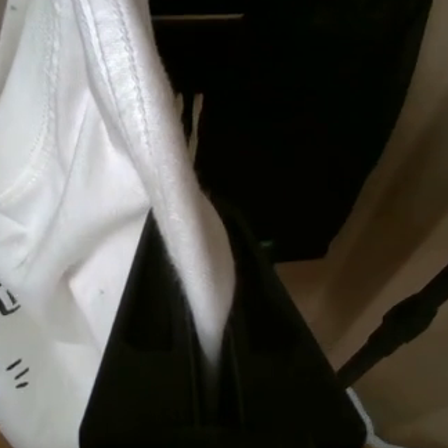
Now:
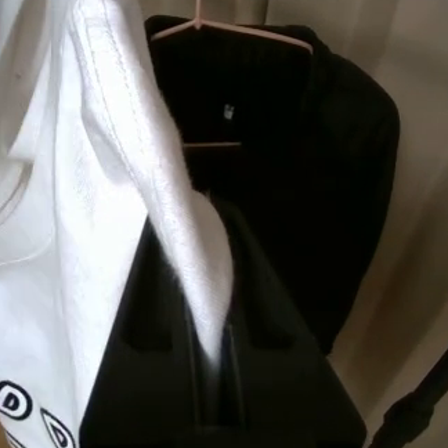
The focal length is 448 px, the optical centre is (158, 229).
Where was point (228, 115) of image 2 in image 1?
out of view
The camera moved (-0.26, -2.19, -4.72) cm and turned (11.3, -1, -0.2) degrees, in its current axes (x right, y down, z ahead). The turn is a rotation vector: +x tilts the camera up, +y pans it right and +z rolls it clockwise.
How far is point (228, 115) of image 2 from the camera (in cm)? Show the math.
In image 1: out of view, so can't triangulate
Estimated depth ≈ 55.1 cm
